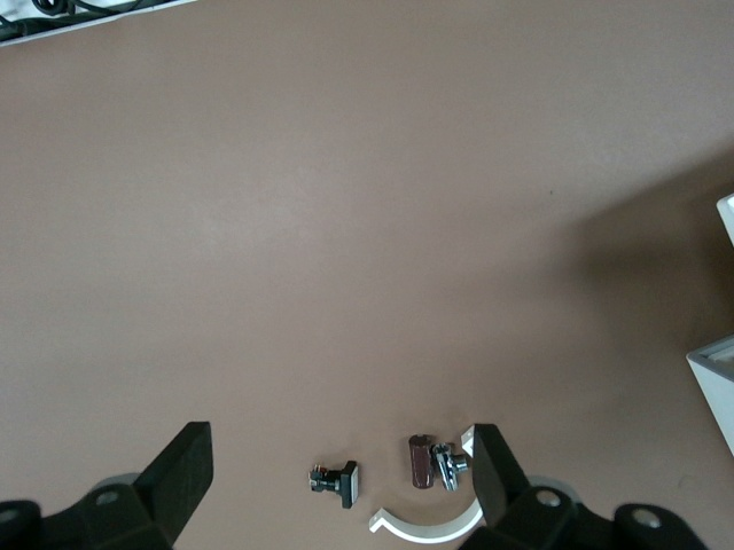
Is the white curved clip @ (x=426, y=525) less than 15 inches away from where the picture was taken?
nope
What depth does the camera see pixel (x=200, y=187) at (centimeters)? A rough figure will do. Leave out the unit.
56
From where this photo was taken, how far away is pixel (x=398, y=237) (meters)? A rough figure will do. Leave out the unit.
0.54
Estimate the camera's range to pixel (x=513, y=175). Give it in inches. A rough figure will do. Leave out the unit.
21
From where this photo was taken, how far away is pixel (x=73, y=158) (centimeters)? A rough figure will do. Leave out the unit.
56
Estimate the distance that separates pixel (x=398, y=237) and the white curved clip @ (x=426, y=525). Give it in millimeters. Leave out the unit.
392
